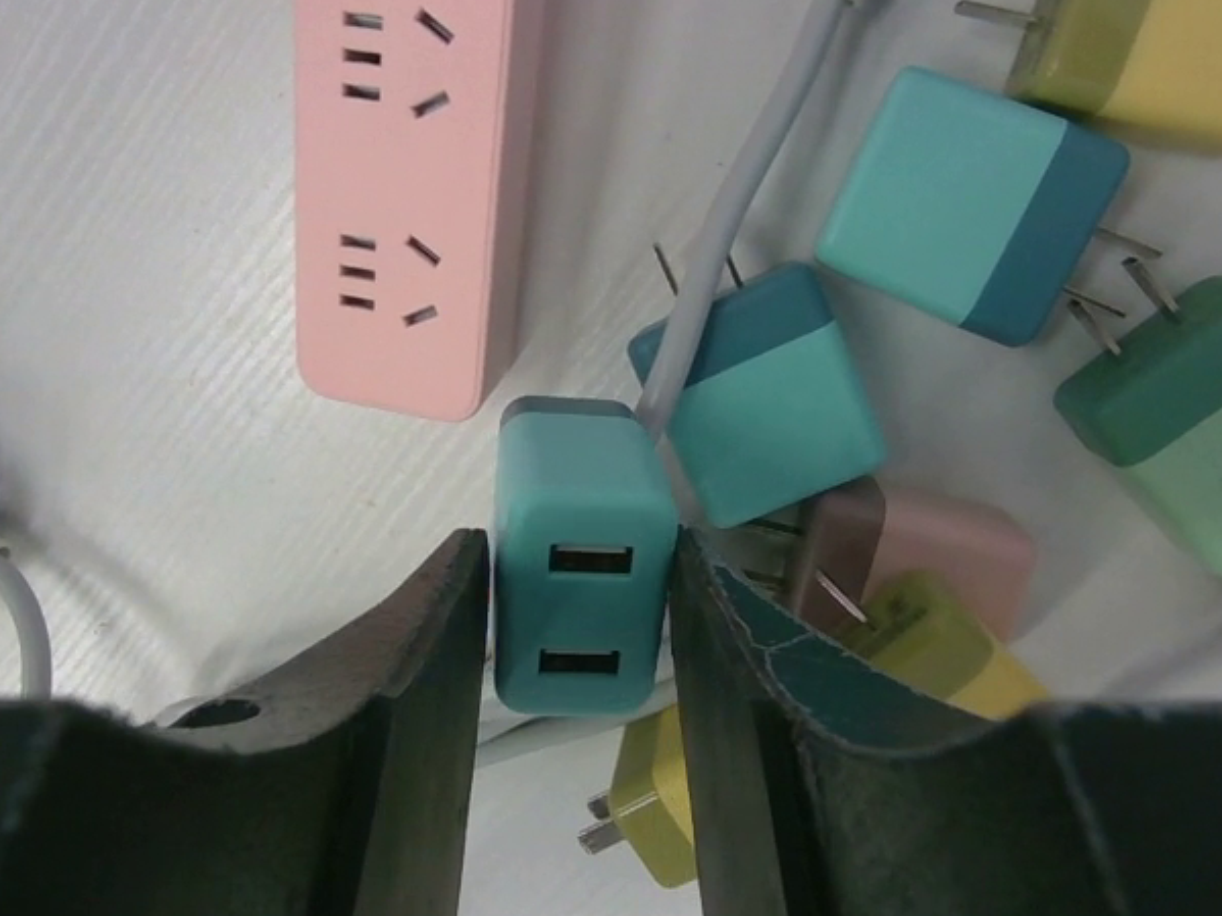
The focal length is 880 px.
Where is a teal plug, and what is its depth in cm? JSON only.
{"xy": [586, 517], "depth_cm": 13.1}
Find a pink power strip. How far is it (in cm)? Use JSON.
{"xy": [419, 21], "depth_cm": 16.4}
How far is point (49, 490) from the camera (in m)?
0.248
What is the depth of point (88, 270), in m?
0.231
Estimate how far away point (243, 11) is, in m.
0.209
